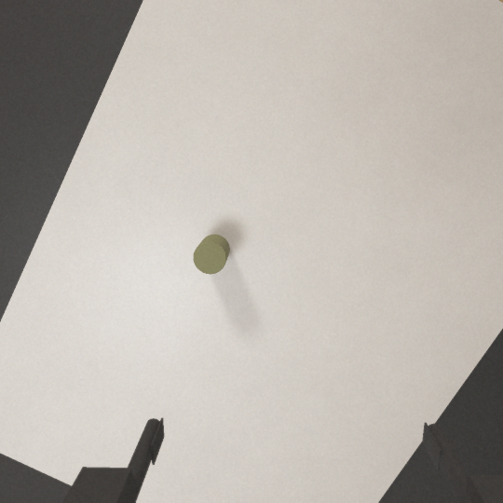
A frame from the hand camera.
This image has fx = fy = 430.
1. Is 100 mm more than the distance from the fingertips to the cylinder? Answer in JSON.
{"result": false}
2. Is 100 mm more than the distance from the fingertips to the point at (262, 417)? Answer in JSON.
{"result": false}
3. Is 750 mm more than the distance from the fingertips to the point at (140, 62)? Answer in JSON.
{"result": true}
